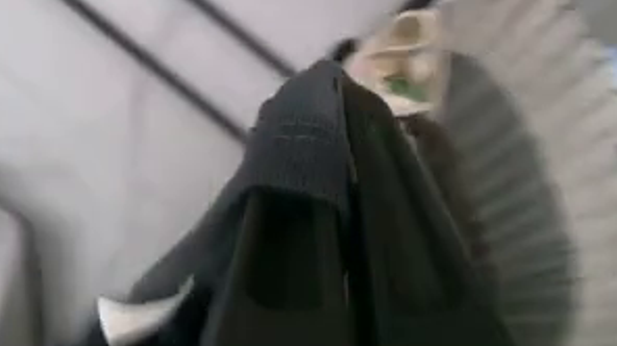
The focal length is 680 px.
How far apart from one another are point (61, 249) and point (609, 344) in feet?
2.21

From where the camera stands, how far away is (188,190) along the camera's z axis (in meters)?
0.99

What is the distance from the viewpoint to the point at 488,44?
85.9cm

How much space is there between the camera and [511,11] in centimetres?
81.2

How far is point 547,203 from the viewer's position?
0.87 meters

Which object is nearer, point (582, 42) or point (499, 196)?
point (582, 42)

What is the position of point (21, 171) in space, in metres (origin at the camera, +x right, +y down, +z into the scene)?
(-0.395, -0.002, 0.909)

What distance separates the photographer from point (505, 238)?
3.053 ft

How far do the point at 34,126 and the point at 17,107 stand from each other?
0.04 m

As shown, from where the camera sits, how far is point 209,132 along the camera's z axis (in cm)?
103.1

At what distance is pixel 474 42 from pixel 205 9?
0.45 meters

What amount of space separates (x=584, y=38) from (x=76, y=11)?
2.342 feet

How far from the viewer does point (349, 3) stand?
1.21m

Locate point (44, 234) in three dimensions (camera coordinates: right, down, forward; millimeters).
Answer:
(-357, 82, 900)

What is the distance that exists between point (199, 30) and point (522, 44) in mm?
507

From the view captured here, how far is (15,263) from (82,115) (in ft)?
1.23

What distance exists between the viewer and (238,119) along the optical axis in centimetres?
105.4

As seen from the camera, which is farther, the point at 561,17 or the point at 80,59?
the point at 80,59

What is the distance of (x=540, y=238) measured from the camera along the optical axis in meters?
0.88

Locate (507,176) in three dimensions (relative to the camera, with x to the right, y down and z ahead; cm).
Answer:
(26.2, 0.2, 91.5)

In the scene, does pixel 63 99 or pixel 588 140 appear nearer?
pixel 588 140
